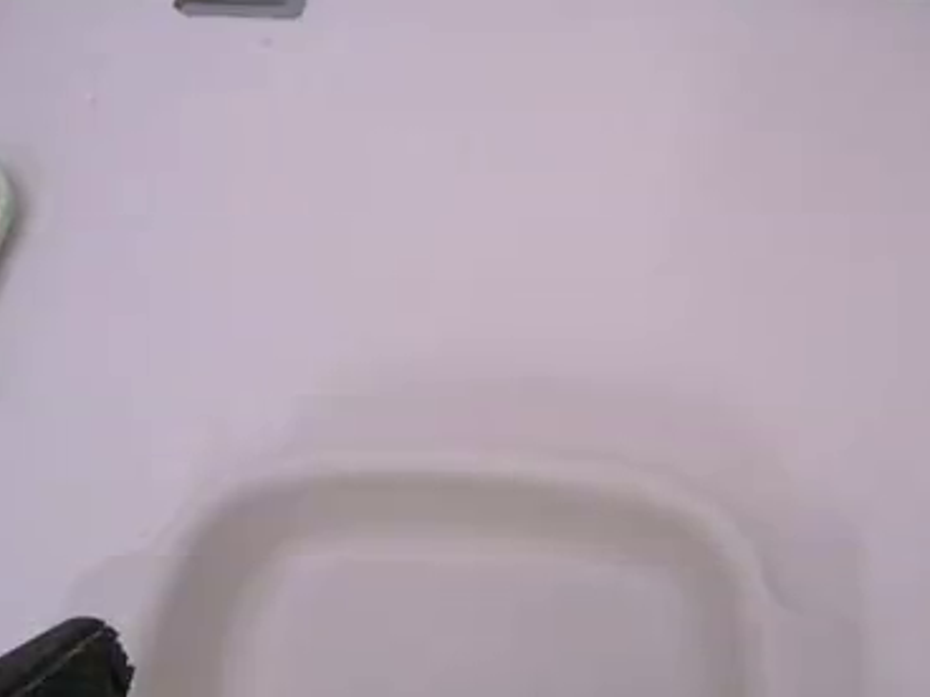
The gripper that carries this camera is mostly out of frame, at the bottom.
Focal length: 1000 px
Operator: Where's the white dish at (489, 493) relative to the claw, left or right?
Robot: Left.
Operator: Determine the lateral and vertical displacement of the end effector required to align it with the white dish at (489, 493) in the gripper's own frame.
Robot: Left by 3.6 centimetres and down by 12.5 centimetres.
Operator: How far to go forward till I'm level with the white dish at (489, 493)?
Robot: 19.6 centimetres.
